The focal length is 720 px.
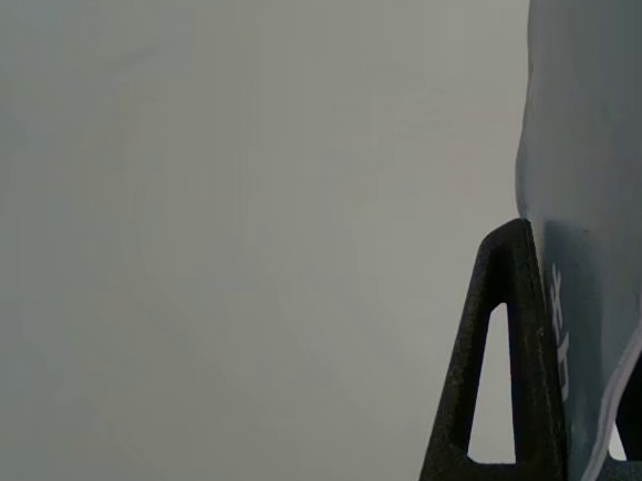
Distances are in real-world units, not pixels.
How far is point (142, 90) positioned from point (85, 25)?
0.038 m

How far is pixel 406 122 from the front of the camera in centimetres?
51.3

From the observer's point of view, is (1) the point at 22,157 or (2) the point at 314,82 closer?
(1) the point at 22,157

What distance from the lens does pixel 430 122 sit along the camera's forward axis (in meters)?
0.530

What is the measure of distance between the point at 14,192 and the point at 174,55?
97mm

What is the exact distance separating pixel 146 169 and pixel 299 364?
183 millimetres

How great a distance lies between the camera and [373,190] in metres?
0.508

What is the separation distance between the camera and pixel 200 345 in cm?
44.0

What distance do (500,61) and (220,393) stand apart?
33.1cm

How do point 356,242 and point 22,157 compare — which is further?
point 356,242

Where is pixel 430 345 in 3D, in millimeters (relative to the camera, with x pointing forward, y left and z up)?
(618, -94, -90)

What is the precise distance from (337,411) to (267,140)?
8.80 inches

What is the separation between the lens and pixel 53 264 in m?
0.366

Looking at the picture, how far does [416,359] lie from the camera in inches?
24.03

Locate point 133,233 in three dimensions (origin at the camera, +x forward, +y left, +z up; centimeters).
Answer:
(39.0, 9.0, 0.3)

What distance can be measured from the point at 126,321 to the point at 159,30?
0.147 metres

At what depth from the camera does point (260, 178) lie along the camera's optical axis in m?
0.438

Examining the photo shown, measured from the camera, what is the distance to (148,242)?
1.304ft

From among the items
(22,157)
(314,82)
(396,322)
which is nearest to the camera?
(22,157)

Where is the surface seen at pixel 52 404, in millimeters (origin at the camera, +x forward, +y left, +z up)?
(385, 127, -81)

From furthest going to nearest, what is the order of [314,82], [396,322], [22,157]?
[396,322] → [314,82] → [22,157]

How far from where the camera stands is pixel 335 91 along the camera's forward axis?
1.507 feet
